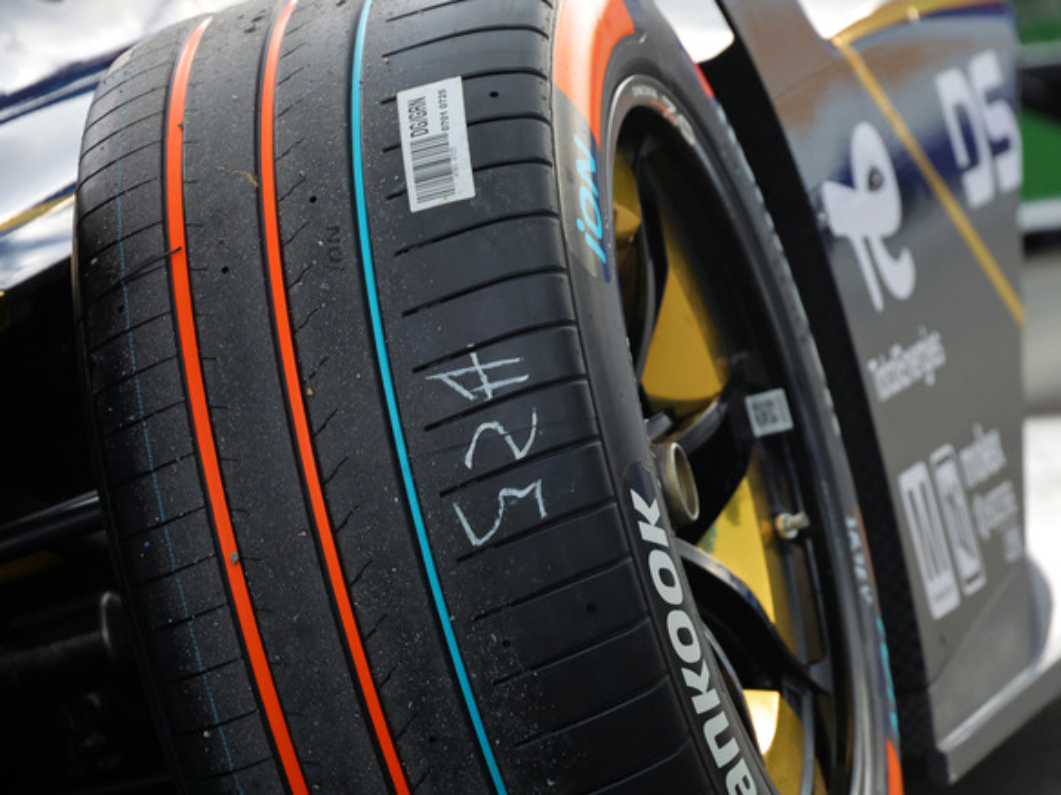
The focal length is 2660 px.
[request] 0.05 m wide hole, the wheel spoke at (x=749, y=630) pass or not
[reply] Yes.
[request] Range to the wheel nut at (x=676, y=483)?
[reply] 1.50 m.
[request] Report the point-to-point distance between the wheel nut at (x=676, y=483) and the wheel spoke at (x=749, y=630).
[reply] 0.17 m.
